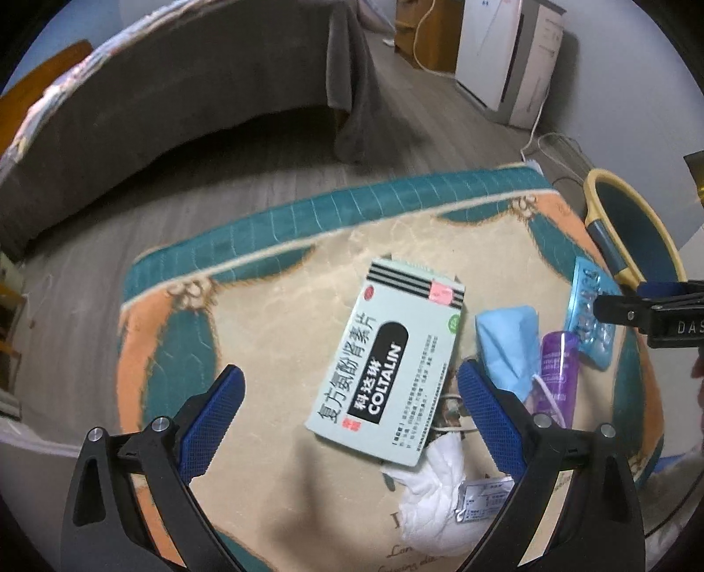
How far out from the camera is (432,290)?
17.9 cm

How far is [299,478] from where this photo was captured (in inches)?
5.56

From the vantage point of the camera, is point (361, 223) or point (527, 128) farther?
point (527, 128)

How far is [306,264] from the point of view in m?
0.208

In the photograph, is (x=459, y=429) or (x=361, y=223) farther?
(x=361, y=223)

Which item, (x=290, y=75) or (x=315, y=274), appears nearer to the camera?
(x=315, y=274)

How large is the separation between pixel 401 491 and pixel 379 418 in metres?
0.059

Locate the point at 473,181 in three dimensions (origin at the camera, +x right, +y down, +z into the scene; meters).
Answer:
(0.123, -0.111, 0.241)

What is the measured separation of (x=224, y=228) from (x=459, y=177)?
9.21 inches

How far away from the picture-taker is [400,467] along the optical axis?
0.472 feet

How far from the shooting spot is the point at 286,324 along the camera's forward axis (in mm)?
191

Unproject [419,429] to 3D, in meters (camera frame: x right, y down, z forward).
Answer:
(0.038, 0.079, 0.137)

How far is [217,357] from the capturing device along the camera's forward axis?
17.9 cm

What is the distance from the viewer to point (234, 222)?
224mm

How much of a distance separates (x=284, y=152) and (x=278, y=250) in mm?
582

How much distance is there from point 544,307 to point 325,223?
7.95 inches

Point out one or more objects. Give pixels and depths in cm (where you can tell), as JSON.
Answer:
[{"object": "white appliance", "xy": [511, 57]}, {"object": "grey wood-look floor", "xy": [431, 128], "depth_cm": 72.0}, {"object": "grey-draped bed", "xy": [185, 84]}]

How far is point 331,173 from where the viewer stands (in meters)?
0.607
